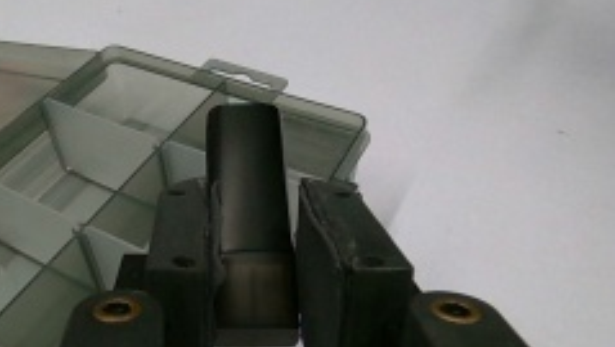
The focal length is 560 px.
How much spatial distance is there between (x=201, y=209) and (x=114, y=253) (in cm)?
9.3

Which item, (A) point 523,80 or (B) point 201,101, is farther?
(A) point 523,80

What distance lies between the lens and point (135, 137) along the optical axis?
0.699 feet

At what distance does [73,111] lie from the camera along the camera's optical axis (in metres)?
0.220

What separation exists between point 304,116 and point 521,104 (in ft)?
0.437

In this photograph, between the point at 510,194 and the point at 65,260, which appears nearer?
the point at 65,260

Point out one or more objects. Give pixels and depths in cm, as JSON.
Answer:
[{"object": "short dark cylinder", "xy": [245, 176], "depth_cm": 11.2}]

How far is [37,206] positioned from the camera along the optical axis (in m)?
0.180

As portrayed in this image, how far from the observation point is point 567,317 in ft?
0.700

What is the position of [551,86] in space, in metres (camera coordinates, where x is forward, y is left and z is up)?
(0.319, -0.124, 0.044)

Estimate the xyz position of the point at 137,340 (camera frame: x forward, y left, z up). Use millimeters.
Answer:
(63, 20, -20)

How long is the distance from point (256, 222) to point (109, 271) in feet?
0.328

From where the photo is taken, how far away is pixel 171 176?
21.7 centimetres

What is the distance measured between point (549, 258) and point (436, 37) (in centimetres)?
16.5

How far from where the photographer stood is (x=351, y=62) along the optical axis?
1.078ft

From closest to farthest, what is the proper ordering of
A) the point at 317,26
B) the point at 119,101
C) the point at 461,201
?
the point at 461,201
the point at 119,101
the point at 317,26

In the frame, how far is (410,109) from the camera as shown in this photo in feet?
0.985

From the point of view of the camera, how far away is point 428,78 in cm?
32.1
